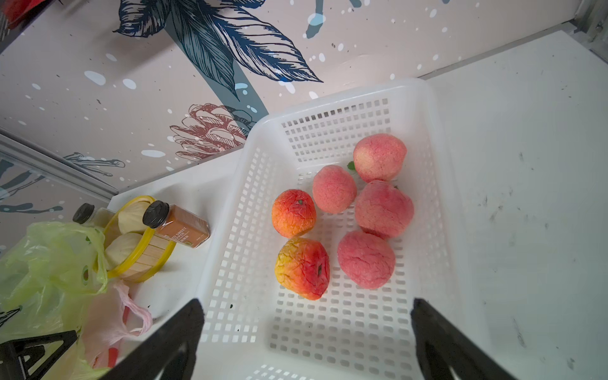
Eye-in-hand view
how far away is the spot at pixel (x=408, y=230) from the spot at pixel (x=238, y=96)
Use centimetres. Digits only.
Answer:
42
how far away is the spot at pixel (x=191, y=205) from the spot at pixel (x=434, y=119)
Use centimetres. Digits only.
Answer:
49
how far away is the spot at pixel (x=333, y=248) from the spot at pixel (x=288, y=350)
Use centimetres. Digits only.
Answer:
13
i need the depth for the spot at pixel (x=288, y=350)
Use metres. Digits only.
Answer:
0.27
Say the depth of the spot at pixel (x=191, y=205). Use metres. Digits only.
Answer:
0.49
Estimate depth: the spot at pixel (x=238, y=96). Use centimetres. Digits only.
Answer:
48
